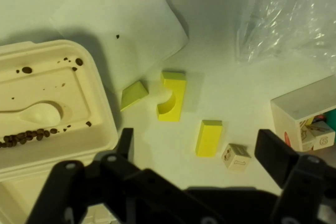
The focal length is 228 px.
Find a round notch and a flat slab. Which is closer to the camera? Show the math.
Round notch: at (178, 96), depth ≈ 30.0 cm
Flat slab: at (209, 140), depth ≈ 35.1 cm
Comparison: 30.0 < 35.1
Closer: round notch
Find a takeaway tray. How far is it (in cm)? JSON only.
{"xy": [99, 83], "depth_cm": 26.5}
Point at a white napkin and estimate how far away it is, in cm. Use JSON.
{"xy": [137, 34], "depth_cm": 28.3}
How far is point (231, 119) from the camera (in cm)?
35.6
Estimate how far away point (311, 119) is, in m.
0.352
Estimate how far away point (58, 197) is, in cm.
8.7
